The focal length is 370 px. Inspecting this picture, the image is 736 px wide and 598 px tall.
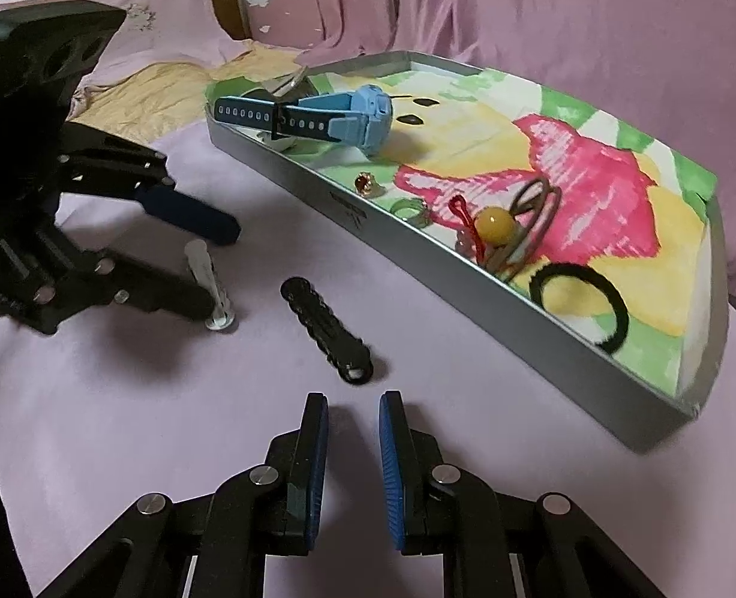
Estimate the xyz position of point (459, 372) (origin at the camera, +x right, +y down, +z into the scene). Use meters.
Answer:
(0.035, 0.028, 0.137)

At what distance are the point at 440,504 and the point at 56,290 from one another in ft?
0.456

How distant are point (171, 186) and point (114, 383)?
102mm

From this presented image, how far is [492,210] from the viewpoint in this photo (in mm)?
159

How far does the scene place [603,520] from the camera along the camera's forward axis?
9.5 centimetres

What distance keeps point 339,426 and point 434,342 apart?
0.051 meters

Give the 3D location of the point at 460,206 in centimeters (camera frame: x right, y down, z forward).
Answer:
(4.9, -5.0, 18.8)

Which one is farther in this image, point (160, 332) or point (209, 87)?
point (209, 87)

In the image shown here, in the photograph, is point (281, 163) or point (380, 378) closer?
point (380, 378)

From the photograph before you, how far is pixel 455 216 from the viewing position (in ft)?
0.631

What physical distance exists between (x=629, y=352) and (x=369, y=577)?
0.138m

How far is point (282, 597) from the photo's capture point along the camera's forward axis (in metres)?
0.084

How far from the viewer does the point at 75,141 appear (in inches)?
5.48

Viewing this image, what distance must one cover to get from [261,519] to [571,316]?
0.147 m

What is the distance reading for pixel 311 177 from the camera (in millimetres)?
168

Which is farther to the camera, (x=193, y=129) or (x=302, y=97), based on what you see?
(x=193, y=129)

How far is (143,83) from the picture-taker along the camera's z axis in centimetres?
135.3

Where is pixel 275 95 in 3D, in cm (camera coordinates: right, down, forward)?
(-6.0, -13.6, 21.3)

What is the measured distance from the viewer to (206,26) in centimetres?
168.9

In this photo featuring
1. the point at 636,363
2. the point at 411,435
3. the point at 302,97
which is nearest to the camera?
the point at 411,435

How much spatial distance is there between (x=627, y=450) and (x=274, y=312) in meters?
0.160

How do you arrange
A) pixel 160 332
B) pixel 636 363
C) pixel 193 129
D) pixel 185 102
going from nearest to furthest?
1. pixel 636 363
2. pixel 160 332
3. pixel 193 129
4. pixel 185 102

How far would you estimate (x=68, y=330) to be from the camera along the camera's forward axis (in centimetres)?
14.7
